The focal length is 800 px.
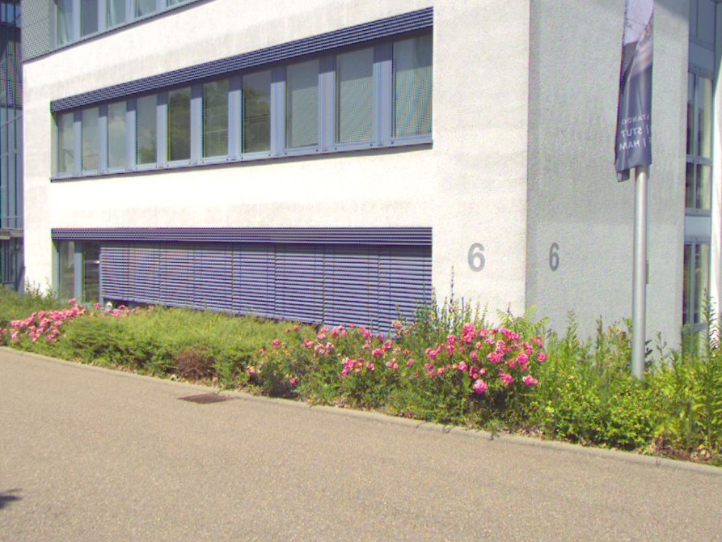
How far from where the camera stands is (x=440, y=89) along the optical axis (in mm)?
12120

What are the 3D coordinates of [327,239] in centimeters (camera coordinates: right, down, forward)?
(-61, -53, 1384)

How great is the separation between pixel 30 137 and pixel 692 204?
16.2m

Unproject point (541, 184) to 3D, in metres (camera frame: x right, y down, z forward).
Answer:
(2.48, -1.16, 11.48)

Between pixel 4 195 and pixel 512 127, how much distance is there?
22921mm

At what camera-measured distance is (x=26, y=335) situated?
1339 cm

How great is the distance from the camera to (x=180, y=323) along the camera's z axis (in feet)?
37.4

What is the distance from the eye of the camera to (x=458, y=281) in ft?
39.7

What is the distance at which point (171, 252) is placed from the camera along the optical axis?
1698 cm

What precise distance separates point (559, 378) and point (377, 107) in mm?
6815

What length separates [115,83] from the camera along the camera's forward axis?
59.4ft

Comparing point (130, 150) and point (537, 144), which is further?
point (130, 150)

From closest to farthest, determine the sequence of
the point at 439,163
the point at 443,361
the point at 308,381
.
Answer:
1. the point at 443,361
2. the point at 308,381
3. the point at 439,163

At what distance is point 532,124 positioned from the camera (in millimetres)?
11258

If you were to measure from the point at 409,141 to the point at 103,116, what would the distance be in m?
9.48

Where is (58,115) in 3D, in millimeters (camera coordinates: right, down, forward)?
(-7934, -3940, 20338)

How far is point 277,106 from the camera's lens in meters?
14.7

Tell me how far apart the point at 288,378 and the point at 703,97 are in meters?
11.9

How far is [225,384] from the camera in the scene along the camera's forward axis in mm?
9461

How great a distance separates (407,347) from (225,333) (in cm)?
269

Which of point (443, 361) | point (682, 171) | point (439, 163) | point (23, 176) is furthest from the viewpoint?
point (23, 176)

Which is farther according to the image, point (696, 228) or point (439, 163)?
point (696, 228)

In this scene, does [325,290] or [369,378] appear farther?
[325,290]
